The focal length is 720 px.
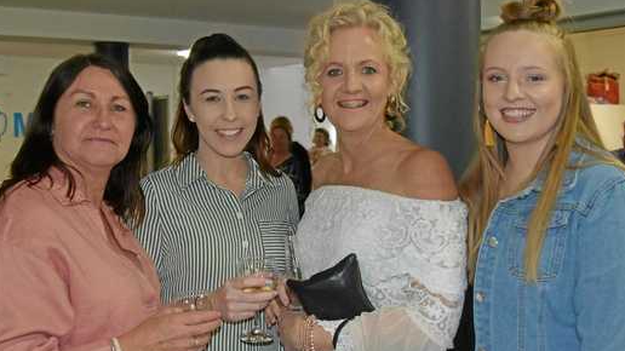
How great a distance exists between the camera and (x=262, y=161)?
235 cm

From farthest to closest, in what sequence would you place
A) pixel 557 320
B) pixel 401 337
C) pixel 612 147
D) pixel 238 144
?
pixel 612 147
pixel 238 144
pixel 401 337
pixel 557 320

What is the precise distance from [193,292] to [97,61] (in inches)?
27.2

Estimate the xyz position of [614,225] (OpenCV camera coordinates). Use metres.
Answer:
(0.59, 0.10, 1.41)

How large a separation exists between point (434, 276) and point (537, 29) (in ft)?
2.10

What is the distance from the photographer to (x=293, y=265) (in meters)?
2.02

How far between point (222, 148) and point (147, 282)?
0.48 meters

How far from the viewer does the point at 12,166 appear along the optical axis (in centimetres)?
183

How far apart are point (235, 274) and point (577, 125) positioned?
1.01 meters

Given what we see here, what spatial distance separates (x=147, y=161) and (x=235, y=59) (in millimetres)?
430

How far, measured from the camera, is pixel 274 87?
50.9 ft

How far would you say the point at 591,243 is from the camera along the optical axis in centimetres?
143

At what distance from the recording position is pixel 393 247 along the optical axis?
6.07 ft

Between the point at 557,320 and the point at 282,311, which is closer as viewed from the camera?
the point at 557,320

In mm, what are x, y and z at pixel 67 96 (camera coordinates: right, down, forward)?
(-637, -206, 1864)

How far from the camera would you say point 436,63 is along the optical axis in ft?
9.17

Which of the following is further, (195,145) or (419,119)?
(419,119)

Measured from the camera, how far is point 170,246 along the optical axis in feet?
6.73

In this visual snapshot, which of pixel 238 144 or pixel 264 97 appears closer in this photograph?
pixel 238 144

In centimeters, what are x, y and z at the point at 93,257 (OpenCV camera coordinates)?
(-53, 20, 174)

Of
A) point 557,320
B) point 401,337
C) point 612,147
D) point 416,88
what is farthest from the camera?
point 612,147

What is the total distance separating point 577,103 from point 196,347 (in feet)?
3.46

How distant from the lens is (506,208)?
168 cm
